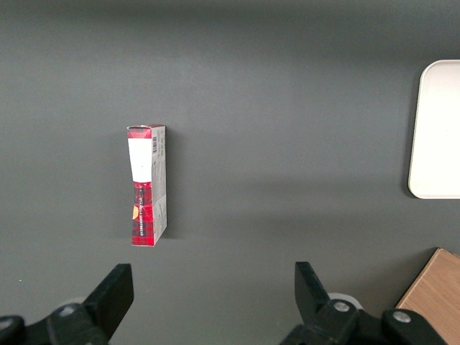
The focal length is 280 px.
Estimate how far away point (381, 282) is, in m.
0.59
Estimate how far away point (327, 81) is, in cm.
51.0
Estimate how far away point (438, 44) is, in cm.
50.1
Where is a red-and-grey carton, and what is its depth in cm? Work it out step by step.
Pixel: (147, 184)
Edges: (146, 126), (149, 246)
Apparent span = sqrt((149 - 146)^2 + (246 - 126)^2) = 120 px
True span ≈ 19.7 cm
Depth = focal length * true span / apparent span = 280 * 19.7 / 120 = 46.0 cm
